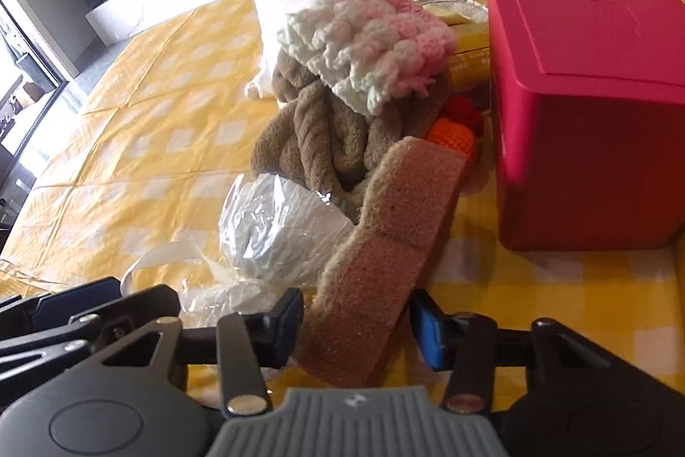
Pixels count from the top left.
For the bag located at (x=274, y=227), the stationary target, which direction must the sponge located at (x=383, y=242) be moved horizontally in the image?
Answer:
Left.
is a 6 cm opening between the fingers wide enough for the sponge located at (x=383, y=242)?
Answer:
Yes.
